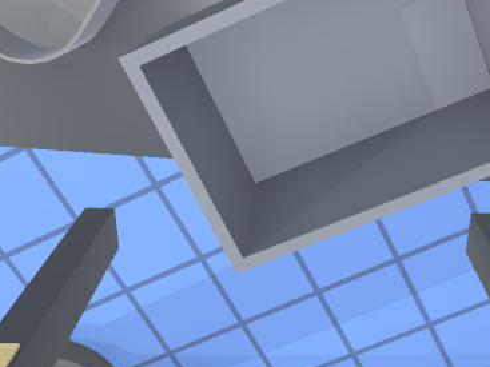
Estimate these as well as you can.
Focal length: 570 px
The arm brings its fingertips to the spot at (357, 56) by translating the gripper 1.4 in right, 0.3 in up and 7.0 in forward.
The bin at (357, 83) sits 7.1 in from the gripper's fingertips.
